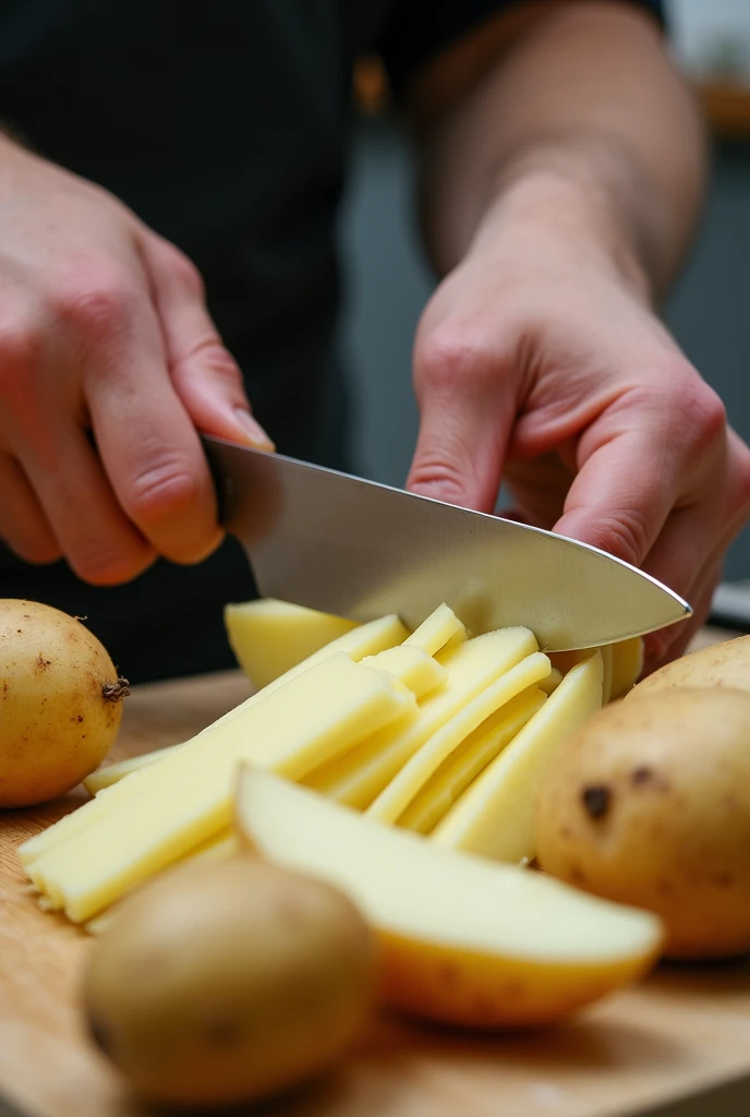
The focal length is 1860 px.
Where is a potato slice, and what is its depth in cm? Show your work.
Pixel: (454, 915)
Endpoints: (236, 811), (617, 985)
Size in the image = sqrt((617 - 236)^2 + (985 - 811)^2) = 419 px
Real size: about 9.9 cm
Depth = focal length * real size / size in the image = 1860 * 9.9 / 419 = 43.9 cm
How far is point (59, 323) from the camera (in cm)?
62.8
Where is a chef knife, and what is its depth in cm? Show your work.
Pixel: (424, 557)
Endpoints: (220, 504), (689, 614)
Size in the image = sqrt((689 - 220)^2 + (614 - 504)^2) = 482 px
Real size: about 15.9 cm
Depth = focal length * real size / size in the image = 1860 * 15.9 / 482 = 61.4 cm
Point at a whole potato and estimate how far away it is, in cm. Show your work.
Pixel: (229, 981)
Endpoints: (88, 1019), (374, 945)
Size in the image = sqrt((374 - 88)^2 + (1019 - 945)^2) = 295 px
Real size: about 6.5 cm
Depth = focal length * real size / size in the image = 1860 * 6.5 / 295 = 41.0 cm
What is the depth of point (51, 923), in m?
0.509
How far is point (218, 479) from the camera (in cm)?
66.9
